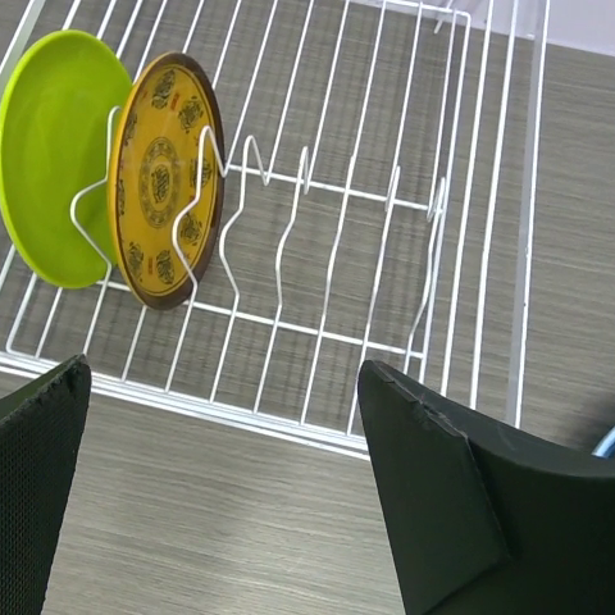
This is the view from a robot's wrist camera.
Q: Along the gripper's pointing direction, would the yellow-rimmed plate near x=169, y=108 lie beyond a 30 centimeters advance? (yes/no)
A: no
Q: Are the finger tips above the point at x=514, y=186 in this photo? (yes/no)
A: No.
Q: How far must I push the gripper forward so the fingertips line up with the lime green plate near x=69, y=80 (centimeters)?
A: Estimated 19.5 centimeters.
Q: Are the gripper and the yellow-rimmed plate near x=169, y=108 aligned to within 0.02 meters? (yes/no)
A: no
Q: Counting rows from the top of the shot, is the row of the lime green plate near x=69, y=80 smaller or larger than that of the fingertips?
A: The row number is smaller for the lime green plate near x=69, y=80.
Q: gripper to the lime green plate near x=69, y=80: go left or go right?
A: Left, I think.
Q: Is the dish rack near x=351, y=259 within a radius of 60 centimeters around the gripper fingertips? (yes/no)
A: yes
